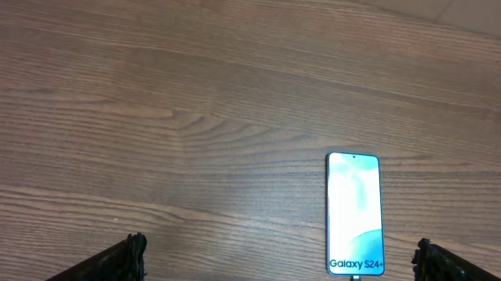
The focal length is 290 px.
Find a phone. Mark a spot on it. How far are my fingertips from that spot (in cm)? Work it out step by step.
Where the fingertips would meet: pixel (280, 256), depth ≈ 9.5 cm
Phone: pixel (355, 237), depth ≈ 36.5 cm
Forward = object depth - fingertip depth = 36.5 - 9.5 = 27.0 cm
Right of the fingertips ≈ 9.4 cm
Down from the fingertips ≈ 7.2 cm
Total distance = √(forward² + right² + down²) = √(27.0² + 9.4² + 7.2²) = 29.5 cm
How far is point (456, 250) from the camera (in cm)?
39.3
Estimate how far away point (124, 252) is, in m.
0.087
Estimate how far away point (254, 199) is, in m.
0.363
